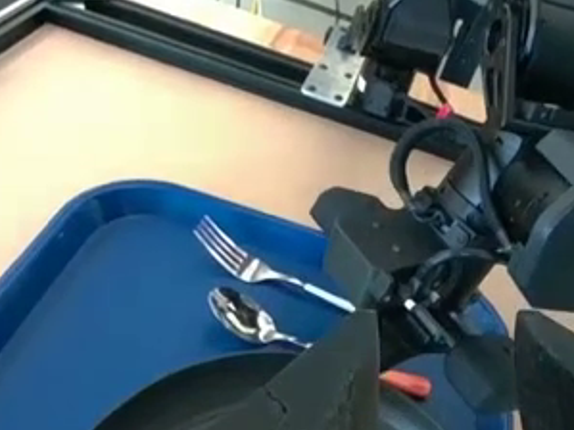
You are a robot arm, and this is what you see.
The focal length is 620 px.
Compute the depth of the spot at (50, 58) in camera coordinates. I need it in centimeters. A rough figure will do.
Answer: 75
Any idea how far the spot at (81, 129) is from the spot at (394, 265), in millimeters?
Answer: 446
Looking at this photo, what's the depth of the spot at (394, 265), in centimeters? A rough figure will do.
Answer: 32
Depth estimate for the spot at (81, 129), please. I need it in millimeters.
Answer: 665
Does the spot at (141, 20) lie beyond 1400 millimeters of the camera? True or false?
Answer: False
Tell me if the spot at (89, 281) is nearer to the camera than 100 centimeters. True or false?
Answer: True
